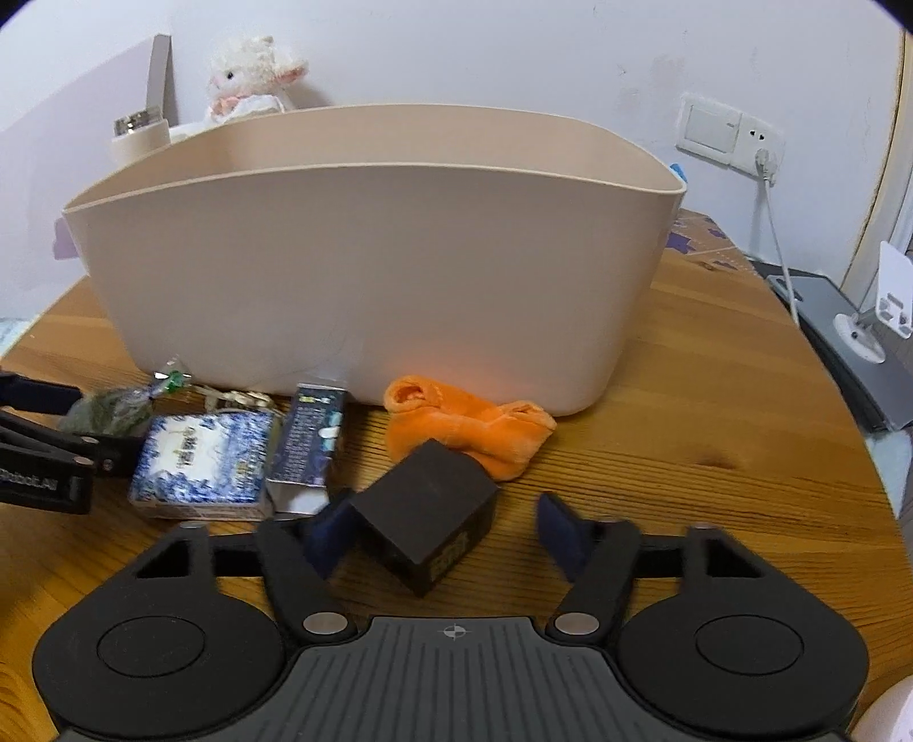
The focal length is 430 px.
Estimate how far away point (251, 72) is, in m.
0.37
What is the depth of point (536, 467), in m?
0.18
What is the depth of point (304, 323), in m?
0.15
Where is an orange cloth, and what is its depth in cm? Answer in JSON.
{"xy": [502, 436], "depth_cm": 16.0}
